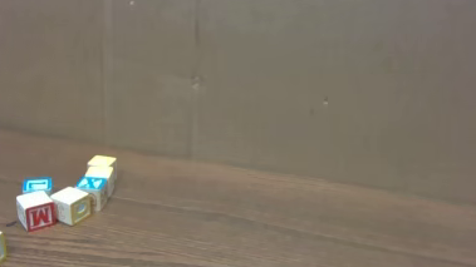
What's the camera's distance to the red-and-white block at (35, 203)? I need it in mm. about 431 millimeters
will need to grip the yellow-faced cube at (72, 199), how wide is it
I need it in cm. about 4 centimeters
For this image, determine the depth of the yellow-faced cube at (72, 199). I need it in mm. about 444 millimeters
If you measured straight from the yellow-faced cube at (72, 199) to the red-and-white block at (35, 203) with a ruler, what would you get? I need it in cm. about 4 centimeters
